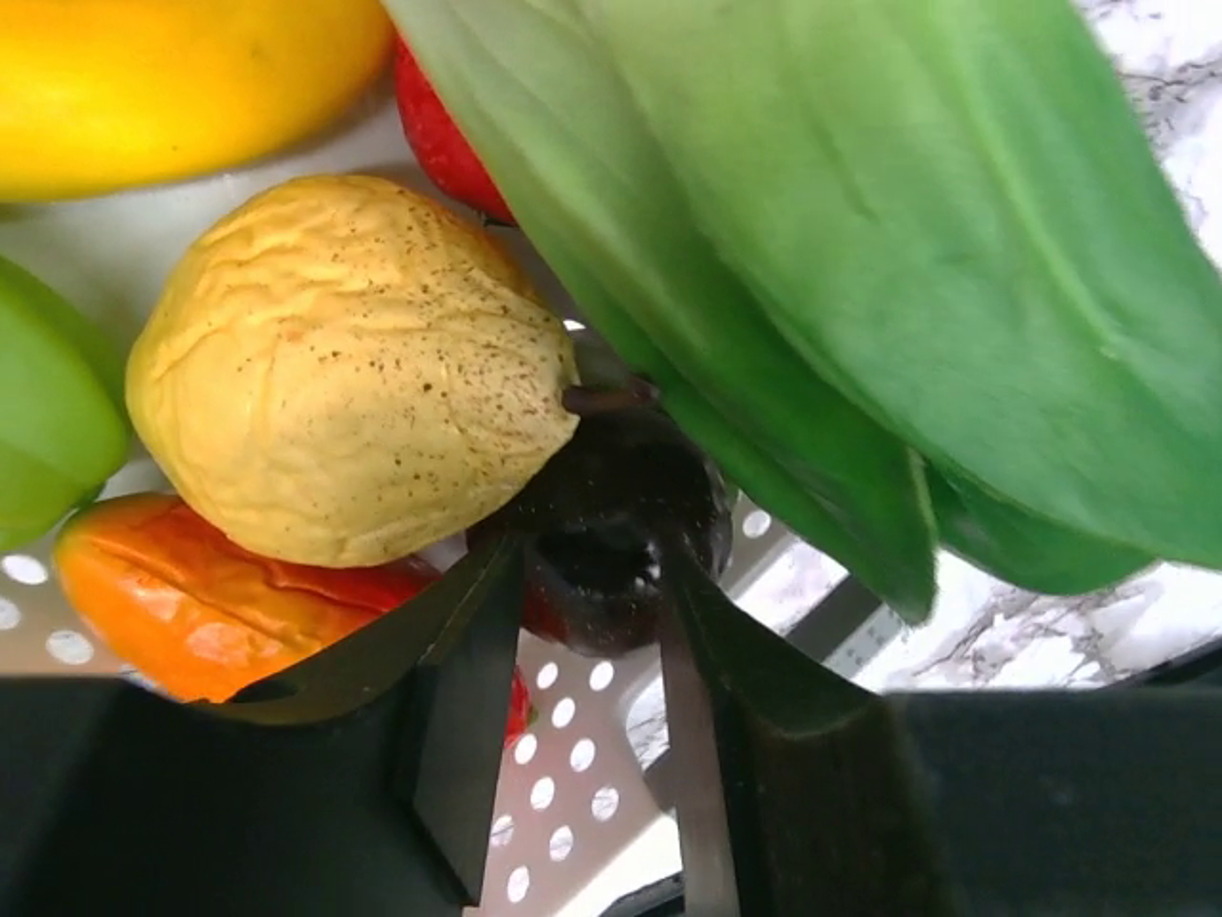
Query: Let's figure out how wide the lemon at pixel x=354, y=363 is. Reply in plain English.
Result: 6.7 centimeters wide.
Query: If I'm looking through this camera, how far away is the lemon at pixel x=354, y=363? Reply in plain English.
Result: Its depth is about 11.1 centimeters.
